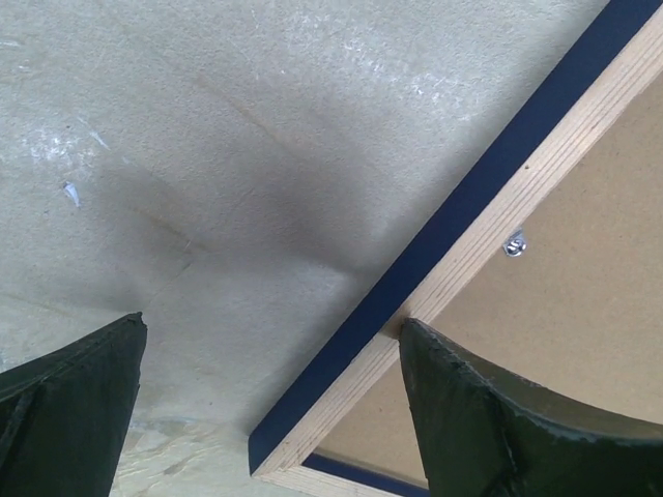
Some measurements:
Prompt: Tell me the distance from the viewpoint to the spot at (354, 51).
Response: 12.7 centimeters

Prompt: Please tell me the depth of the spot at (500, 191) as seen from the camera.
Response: 14.0 centimeters

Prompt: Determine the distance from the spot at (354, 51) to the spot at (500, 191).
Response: 6.1 centimeters

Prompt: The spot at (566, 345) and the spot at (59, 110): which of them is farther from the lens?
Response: the spot at (566, 345)

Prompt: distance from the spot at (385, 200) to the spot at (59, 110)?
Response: 10.2 centimeters

